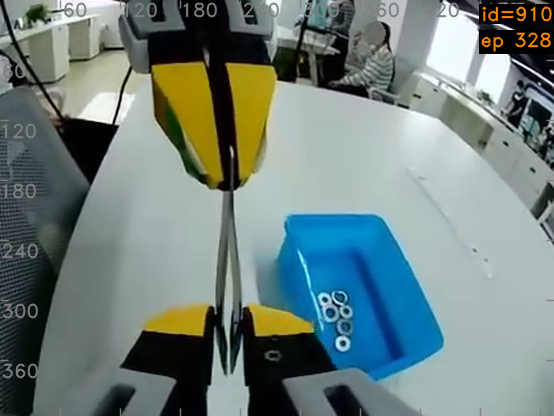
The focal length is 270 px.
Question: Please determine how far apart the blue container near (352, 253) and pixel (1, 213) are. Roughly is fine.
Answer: The actual distance between the blue container near (352, 253) and pixel (1, 213) is close to 38 centimetres.

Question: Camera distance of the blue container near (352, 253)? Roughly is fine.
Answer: In camera coordinates, the blue container near (352, 253) has a depth of 32 centimetres.

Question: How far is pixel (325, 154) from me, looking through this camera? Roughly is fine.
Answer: The camera sees pixel (325, 154) at a depth of 49 centimetres.

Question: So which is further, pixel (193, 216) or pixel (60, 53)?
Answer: Ranking pixel (193, 216) and pixel (60, 53) by depth, the farther comes out as pixel (60, 53).

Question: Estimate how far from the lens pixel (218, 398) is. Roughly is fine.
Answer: From where the picture was taken, pixel (218, 398) is about 17 centimetres away.

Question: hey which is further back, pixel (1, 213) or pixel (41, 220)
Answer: Between pixel (41, 220) and pixel (1, 213), the one that lies farther from the camera is pixel (41, 220).

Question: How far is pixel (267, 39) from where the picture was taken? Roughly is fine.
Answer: Pixel (267, 39) is at a depth of 11 centimetres.

